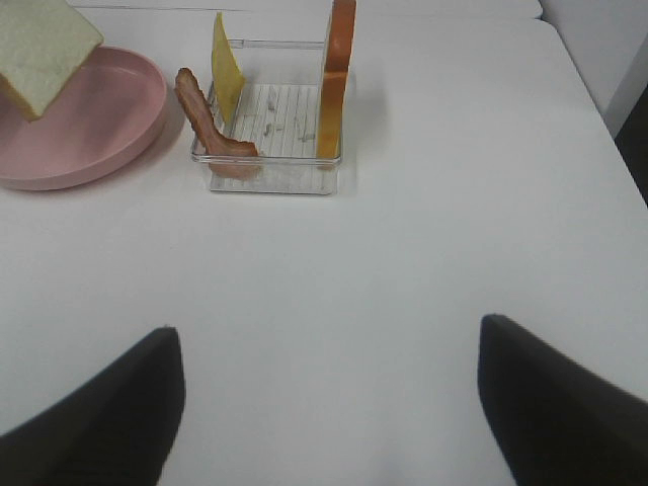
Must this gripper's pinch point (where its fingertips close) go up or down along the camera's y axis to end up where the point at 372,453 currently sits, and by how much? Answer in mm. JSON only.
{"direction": "down", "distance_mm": 116}

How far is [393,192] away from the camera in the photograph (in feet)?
1.564

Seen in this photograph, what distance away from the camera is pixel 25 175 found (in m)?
0.483

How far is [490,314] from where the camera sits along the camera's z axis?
393 millimetres

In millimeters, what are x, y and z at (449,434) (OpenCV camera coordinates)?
(83, 139, 337)

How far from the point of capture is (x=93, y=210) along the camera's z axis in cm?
46.2

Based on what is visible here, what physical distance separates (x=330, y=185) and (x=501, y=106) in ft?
0.750

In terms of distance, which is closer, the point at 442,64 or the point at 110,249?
the point at 110,249

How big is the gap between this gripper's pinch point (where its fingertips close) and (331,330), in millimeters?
269

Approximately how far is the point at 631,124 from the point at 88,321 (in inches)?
22.46

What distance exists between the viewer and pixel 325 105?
1.446 ft

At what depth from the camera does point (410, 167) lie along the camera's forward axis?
0.498 m

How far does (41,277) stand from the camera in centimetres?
41.5

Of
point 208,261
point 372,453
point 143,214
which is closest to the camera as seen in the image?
point 372,453

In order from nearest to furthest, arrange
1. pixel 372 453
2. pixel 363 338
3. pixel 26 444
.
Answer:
pixel 26 444
pixel 372 453
pixel 363 338

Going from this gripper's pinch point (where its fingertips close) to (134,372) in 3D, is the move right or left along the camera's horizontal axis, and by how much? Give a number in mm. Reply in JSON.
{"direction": "left", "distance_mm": 35}

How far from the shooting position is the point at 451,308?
398 millimetres

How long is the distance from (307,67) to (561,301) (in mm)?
356

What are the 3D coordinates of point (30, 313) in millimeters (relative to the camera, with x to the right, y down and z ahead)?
(-226, 69, 395)

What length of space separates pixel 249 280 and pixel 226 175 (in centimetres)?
10.6

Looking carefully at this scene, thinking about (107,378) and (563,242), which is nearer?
(107,378)

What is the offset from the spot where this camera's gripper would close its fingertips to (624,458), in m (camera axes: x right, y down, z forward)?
(0.040, 0.000, -0.053)

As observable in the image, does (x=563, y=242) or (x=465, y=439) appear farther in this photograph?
(x=563, y=242)

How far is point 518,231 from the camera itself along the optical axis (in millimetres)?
448

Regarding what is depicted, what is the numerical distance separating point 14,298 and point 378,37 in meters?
0.492

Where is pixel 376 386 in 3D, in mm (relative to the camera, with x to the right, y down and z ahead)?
(37, 114, 358)

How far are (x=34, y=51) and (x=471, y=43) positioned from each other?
48.2cm
